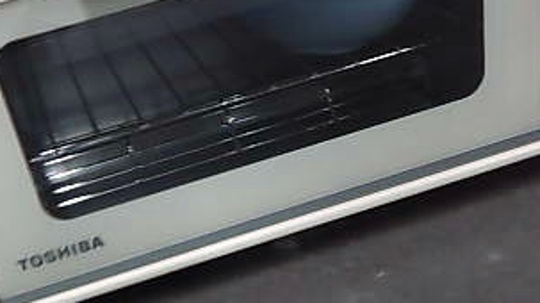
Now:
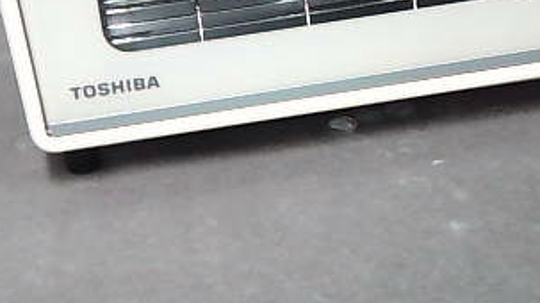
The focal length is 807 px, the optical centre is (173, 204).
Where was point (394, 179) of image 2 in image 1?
[344, 298]
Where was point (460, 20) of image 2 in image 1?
[379, 140]
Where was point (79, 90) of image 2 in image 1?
[26, 261]
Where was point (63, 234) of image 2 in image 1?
out of view
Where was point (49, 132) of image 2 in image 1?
out of view
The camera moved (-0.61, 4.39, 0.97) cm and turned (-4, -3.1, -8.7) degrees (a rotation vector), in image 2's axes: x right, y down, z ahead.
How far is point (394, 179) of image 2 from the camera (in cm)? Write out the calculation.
Same point in image 1: (344, 298)
Lens distortion: small
Without the rotation = (344, 298) rotated by (4, 3.1, 8.7) degrees = (377, 270)
Disparity in y = 270 - 179 = 91 px
Pixels from centre = 270 - 204 = 66 px
Depth = (focal length · move down - pixels from centre · move ahead) / disparity = (807 · 4.39 - 66 · 0.97) / 91 = (3542.73 - 64.02) / 91 = 3478.71 / 91 = 38.2 cm
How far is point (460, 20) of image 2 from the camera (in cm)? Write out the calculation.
Same point in image 1: (379, 140)
Lens distortion: small
Without the rotation = (379, 140) rotated by (4, 3.1, 8.7) degrees = (439, 118)
Disparity in y = 118 - 20 = 98 px
Pixels from centre = 118 - 204 = -86 px
Depth = (focal length · move down - pixels from centre · move ahead) / disparity = (807 · 4.39 - (-86) · 0.97) / 98 = (3542.73 - (-83.42)) / 98 = 3626.15 / 98 = 37.0 cm
